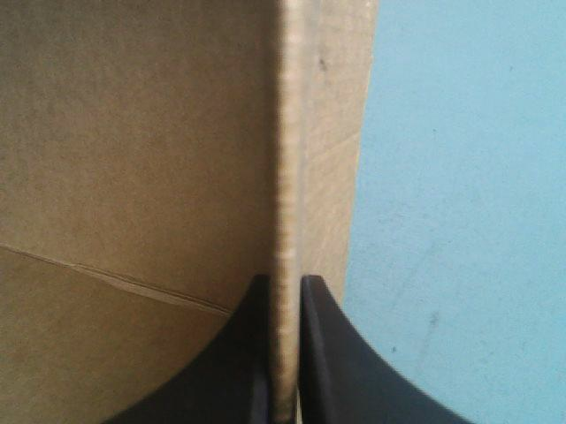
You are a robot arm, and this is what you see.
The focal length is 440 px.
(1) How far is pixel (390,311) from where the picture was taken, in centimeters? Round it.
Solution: 32 cm from the camera.
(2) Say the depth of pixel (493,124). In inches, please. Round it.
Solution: Estimated at 14 in.
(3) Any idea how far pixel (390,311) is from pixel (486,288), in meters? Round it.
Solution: I'd say 0.08 m.
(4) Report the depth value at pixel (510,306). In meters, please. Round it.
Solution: Roughly 0.33 m from the viewpoint.
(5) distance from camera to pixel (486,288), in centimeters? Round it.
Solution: Around 33 cm.
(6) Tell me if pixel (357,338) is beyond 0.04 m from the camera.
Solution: Yes
